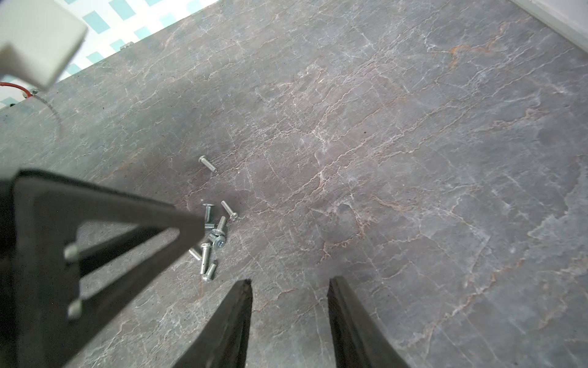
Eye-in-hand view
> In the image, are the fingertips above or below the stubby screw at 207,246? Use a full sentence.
In the image, the fingertips are below the stubby screw at 207,246.
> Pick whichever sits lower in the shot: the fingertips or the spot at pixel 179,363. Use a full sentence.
The spot at pixel 179,363 is lower in the shot.
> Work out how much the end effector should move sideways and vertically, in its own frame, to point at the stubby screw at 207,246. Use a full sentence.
To line the gripper up with the stubby screw at 207,246 in its own frame, it should move 7.4cm left and 4.2cm down.
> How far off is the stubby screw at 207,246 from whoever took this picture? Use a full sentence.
In this image, the depth of the stubby screw at 207,246 is roughly 18.1cm.
